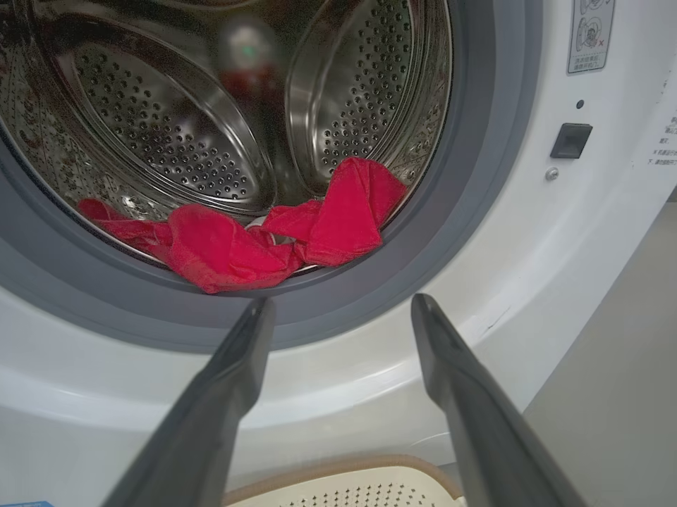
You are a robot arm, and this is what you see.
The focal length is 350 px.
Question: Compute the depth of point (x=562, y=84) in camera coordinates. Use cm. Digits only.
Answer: 19.2

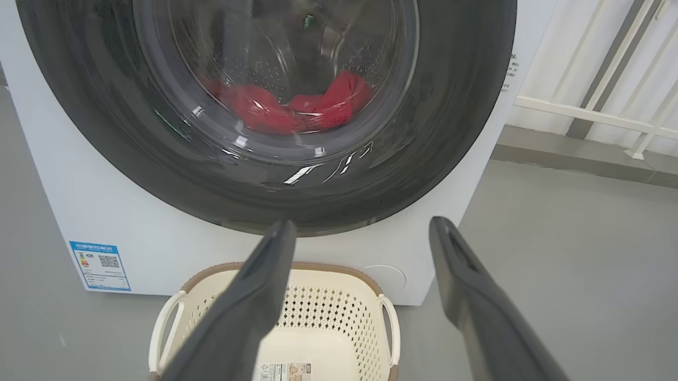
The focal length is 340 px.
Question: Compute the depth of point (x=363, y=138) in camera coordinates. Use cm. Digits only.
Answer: 44.6

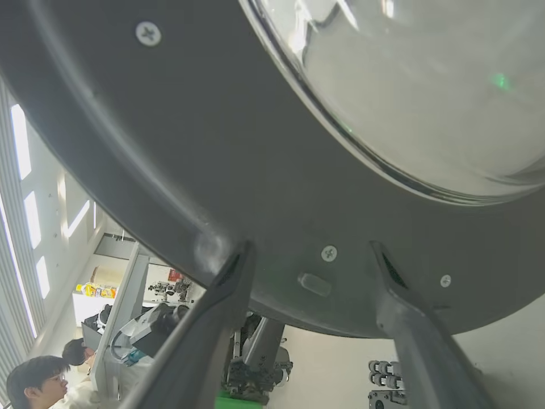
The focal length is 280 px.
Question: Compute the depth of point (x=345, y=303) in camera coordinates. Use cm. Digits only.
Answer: 12.3

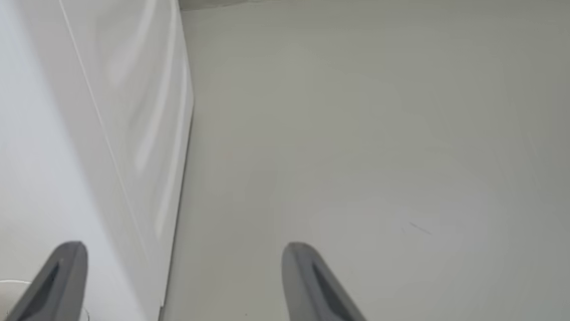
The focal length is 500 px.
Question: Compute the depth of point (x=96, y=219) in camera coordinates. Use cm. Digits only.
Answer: 33.9

